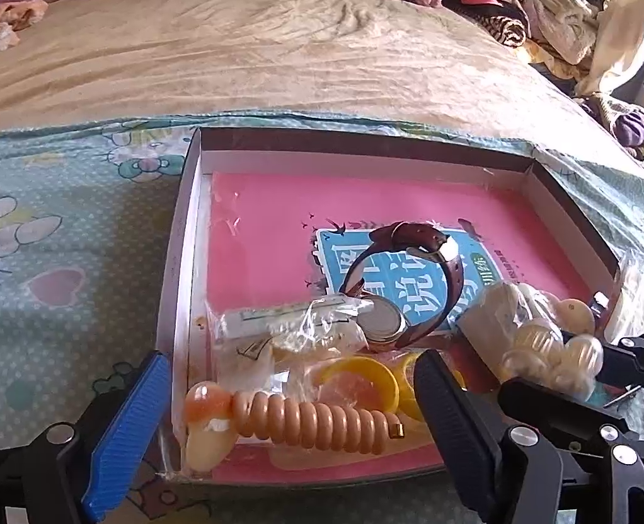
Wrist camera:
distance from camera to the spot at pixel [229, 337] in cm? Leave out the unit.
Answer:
16.7
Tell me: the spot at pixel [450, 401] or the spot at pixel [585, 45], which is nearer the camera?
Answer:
spot at pixel [450, 401]
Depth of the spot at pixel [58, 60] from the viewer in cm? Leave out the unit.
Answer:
41.3
